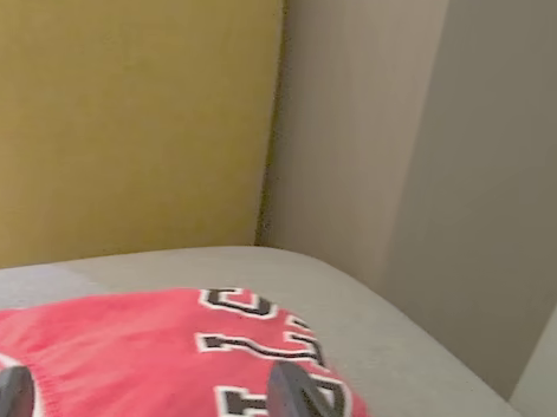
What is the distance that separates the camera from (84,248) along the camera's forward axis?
551 mm

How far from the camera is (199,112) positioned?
55.8cm

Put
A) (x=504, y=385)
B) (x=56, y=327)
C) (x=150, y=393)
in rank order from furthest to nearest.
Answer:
(x=504, y=385)
(x=56, y=327)
(x=150, y=393)

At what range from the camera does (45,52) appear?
0.472 metres

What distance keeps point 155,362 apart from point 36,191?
36.3 cm

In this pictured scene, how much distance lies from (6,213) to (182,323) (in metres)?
0.356

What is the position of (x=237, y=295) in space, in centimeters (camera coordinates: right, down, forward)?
(-1.7, 3.8, 25.9)

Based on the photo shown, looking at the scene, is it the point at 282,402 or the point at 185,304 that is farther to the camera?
the point at 185,304

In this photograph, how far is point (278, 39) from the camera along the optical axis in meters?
0.579

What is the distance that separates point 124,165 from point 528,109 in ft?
1.079

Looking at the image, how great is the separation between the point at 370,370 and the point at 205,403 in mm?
189

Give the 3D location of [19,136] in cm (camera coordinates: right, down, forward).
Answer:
(-21.8, -6.5, 48.6)

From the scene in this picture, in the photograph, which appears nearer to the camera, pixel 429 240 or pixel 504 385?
pixel 429 240

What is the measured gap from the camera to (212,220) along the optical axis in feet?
2.018

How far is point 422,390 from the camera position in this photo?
344 millimetres

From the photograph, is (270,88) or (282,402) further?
(270,88)

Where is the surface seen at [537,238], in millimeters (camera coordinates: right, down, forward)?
(233, 32, 605)

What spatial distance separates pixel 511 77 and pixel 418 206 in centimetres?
11.0

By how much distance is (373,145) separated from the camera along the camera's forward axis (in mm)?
525

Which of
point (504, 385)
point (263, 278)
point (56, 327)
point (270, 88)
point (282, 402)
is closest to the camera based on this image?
point (282, 402)

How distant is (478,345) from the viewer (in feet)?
2.124

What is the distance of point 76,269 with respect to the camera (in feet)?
1.402

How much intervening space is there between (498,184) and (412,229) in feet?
0.272
